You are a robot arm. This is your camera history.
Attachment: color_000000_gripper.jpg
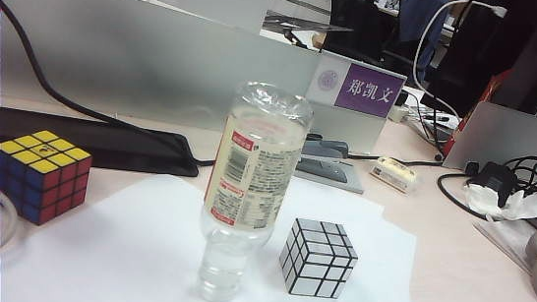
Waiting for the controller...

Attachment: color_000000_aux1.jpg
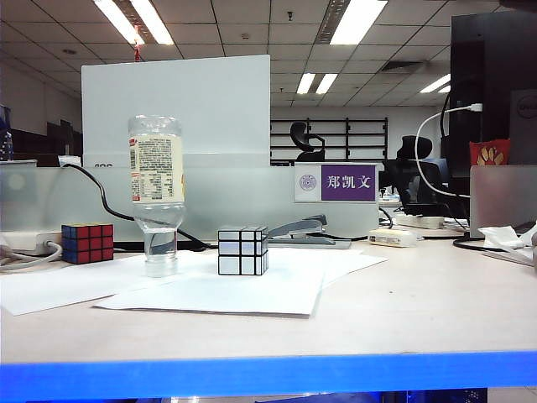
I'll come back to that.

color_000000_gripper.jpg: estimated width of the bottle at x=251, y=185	6.1 centimeters
